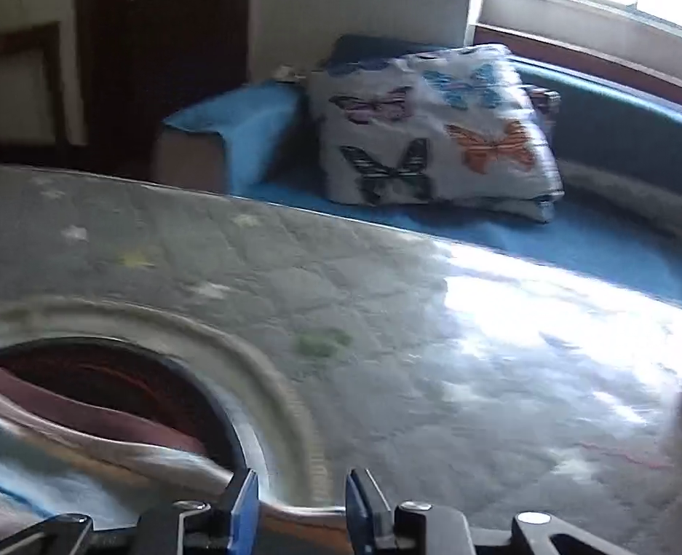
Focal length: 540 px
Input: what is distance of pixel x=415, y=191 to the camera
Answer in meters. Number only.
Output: 1.31
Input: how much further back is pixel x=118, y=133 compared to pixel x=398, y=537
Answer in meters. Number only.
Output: 2.27
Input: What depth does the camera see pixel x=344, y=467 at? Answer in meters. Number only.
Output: 0.21
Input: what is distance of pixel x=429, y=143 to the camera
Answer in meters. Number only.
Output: 1.30
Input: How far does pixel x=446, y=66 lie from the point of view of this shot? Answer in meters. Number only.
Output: 1.38
